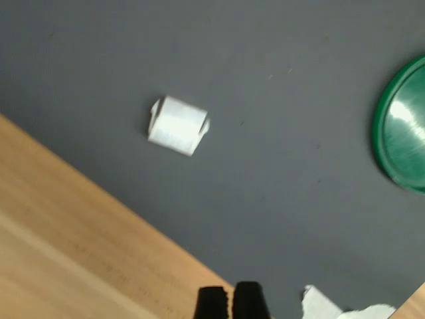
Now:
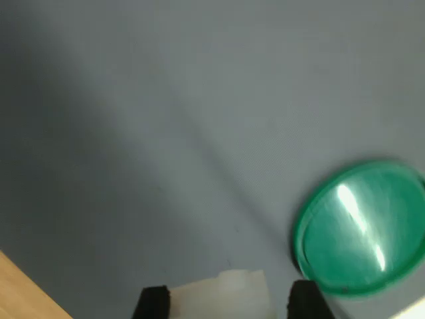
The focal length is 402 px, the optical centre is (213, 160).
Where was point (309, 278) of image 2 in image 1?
[399, 179]
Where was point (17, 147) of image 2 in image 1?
[117, 110]
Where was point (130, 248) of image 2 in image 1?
[228, 184]
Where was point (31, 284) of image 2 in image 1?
[152, 233]
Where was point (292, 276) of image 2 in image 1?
[382, 182]
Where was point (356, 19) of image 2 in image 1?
out of view
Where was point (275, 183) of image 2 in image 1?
[344, 94]
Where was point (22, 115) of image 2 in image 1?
[115, 81]
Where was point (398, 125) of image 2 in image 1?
out of view
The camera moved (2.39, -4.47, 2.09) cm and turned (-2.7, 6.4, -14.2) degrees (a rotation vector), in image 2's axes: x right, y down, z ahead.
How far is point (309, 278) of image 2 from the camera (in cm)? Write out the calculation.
Same point in image 1: (399, 179)
Lens distortion: small
Without the rotation = (399, 179) rotated by (2.7, -6.4, 14.2) degrees = (339, 197)
Parallax in y = 197 − 278 = -81 px
Pixels from centre = 197 − 160 = 37 px
Depth = (focal length × move down − pixels from centre × move ahead) / parallax = (402 × (-4.47) − 37 × 2.09) / (-81) = (-1796.94 − 77.33) / (-81) = -1874.27 / (-81) = 23.1 cm
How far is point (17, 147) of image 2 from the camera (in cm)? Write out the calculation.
Same point in image 1: (117, 110)
Lens distortion: small
Without the rotation = (117, 110) rotated by (2.7, -6.4, 14.2) degrees = (86, 60)
Parallax in y = 60 − 147 = -87 px
Pixels from centre = 60 − 160 = -100 px
Depth = (focal length × move down − pixels from centre × move ahead) / parallax = (402 × (-4.47) − (-100) × 2.09) / (-87) = (-1796.94 − (-209)) / (-87) = -1587.94 / (-87) = 18.3 cm
